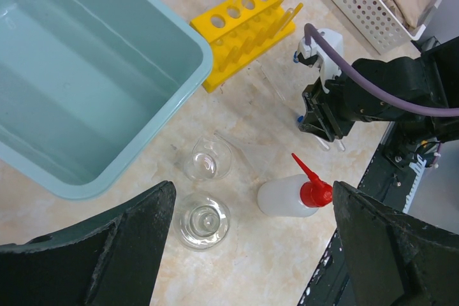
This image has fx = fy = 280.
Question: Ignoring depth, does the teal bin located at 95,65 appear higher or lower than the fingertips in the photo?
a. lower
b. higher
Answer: b.

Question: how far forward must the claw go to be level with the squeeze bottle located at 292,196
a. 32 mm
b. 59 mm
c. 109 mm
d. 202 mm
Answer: c.

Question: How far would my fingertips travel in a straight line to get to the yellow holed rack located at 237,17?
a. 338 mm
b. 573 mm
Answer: a.

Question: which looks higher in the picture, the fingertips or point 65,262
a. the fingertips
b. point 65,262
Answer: a.

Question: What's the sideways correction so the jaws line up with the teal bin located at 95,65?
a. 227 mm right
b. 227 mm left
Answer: b.

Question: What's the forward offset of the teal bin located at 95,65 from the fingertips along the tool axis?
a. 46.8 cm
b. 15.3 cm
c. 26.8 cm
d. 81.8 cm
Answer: c.

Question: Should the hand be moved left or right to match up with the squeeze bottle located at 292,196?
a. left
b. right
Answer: b.

